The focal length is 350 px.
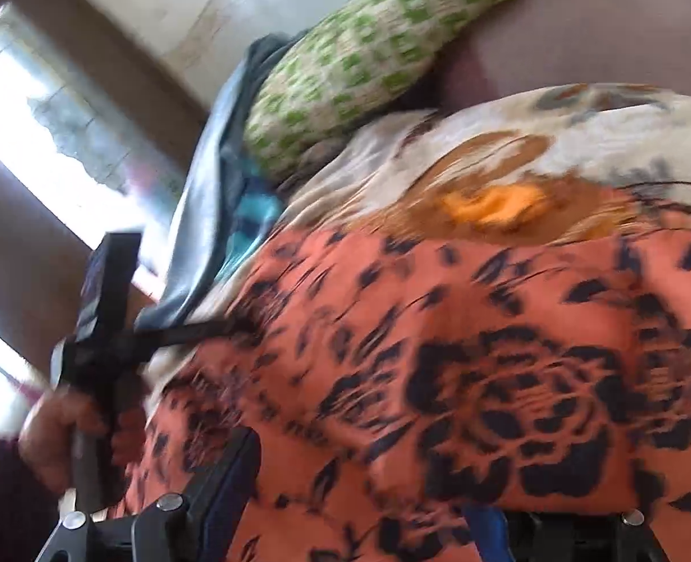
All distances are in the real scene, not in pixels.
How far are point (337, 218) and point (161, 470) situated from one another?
1.039ft

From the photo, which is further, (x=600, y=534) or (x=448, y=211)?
(x=448, y=211)

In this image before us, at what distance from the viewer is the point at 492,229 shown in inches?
8.68

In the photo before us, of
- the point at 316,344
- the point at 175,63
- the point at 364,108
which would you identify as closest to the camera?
the point at 316,344

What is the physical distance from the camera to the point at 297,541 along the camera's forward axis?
0.14 metres

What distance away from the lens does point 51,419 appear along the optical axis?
156 mm

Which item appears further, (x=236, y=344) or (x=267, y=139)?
(x=267, y=139)

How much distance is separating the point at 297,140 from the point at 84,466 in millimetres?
492

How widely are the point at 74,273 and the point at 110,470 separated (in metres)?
0.90

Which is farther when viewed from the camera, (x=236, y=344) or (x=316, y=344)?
(x=236, y=344)

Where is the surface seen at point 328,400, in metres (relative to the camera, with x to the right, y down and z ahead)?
(-0.010, 0.066, 0.186)

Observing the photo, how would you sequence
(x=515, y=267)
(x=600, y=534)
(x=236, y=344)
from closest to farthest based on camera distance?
(x=600, y=534) → (x=515, y=267) → (x=236, y=344)

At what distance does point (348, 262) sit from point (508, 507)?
0.22 metres

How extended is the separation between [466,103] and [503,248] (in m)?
0.34

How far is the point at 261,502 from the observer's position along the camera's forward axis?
0.17 metres

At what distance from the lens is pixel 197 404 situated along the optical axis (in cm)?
26.6

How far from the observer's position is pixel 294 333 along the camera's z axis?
25.5cm

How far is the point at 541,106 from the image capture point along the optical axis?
309 mm

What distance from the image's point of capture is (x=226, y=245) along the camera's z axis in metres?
0.54

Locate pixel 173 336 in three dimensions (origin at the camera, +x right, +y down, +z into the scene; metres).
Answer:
(-0.118, 0.034, 0.217)

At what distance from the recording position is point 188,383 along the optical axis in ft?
0.96

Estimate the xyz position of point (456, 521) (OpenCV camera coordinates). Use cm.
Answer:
(4.6, 9.6, 11.4)

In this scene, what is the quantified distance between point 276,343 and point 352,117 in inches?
13.91
